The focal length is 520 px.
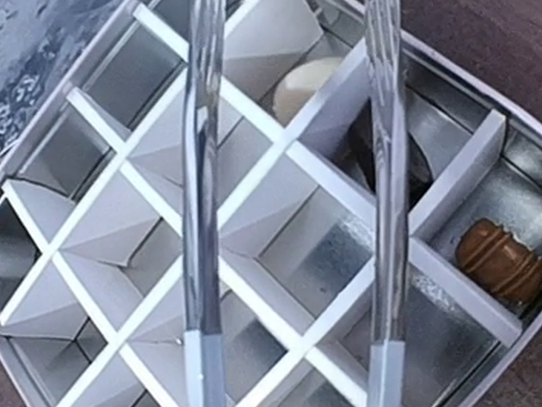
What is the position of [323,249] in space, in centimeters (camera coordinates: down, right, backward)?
(1.8, 2.0, -19.7)

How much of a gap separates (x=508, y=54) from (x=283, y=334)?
0.138m

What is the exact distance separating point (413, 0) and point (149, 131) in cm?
12.3

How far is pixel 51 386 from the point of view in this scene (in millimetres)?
187

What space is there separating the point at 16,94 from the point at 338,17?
0.204m

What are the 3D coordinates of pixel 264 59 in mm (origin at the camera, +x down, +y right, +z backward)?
(-54, -2, -191)

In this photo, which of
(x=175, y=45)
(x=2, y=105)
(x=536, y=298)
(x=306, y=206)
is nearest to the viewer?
(x=536, y=298)

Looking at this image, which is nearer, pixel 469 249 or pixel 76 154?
pixel 469 249

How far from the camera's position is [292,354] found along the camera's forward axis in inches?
5.70

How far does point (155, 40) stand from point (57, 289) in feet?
0.352

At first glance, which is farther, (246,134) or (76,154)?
(76,154)

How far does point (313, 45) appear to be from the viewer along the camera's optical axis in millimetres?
202

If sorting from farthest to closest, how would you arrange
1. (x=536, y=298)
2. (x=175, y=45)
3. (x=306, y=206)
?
1. (x=306, y=206)
2. (x=175, y=45)
3. (x=536, y=298)

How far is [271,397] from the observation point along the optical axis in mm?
149

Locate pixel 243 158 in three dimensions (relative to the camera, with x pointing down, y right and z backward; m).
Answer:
(-0.015, -0.009, -0.174)

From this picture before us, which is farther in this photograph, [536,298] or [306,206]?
[306,206]

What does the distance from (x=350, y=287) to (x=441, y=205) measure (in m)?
0.035

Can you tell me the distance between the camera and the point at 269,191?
0.167 metres

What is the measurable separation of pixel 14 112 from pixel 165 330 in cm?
17.7

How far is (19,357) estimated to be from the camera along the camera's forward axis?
18.6 cm

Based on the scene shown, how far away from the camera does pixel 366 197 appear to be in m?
0.148

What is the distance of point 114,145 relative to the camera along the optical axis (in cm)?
18.3

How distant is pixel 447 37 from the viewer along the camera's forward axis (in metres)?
0.197
